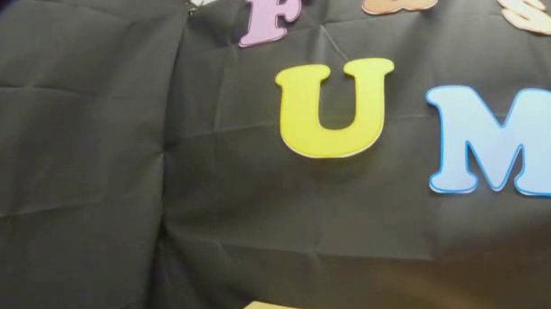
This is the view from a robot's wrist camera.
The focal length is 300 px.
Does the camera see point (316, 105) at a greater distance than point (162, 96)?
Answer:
nope
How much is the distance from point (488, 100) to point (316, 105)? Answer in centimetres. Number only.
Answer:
47.5
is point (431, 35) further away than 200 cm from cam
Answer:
nope
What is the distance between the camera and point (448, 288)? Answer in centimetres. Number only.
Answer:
55.6
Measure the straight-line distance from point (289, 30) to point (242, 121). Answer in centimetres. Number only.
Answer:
39.7
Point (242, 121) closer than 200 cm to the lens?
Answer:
yep
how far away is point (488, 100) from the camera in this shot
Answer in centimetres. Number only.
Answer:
59.5
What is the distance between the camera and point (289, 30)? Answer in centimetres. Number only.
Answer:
93.2
